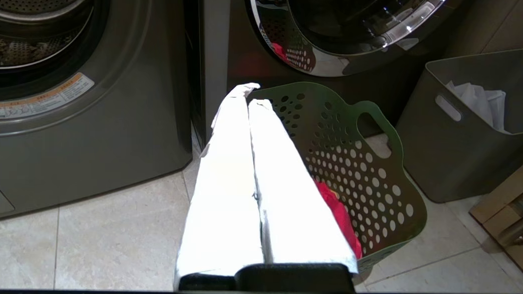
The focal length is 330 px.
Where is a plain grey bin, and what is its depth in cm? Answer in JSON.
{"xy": [462, 155], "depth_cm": 74.8}
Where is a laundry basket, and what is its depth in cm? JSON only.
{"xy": [382, 199], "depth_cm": 62.1}
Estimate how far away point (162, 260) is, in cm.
75.6
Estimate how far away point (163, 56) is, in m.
0.650
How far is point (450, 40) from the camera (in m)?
0.824
